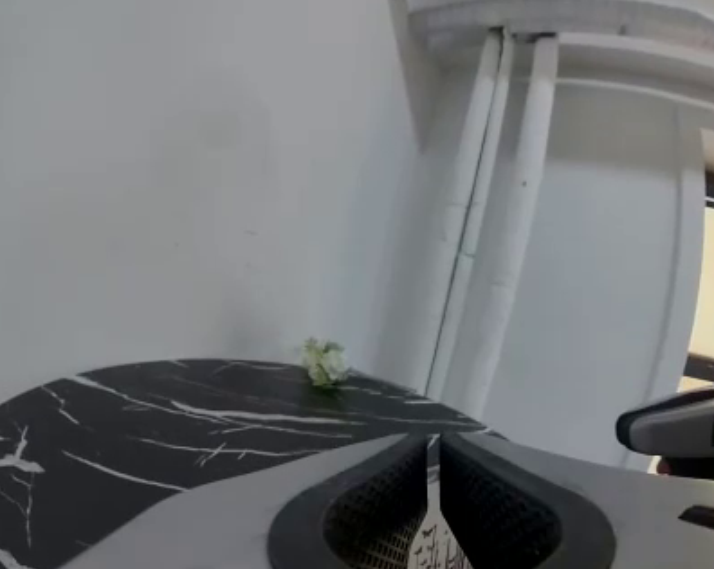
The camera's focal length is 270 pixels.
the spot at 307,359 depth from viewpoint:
22 inches
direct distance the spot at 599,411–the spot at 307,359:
35 inches
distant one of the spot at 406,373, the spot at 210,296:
the spot at 406,373
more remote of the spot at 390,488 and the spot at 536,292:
the spot at 536,292
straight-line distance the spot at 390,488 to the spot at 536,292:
35 inches
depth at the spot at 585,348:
26 inches
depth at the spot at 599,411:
23 inches
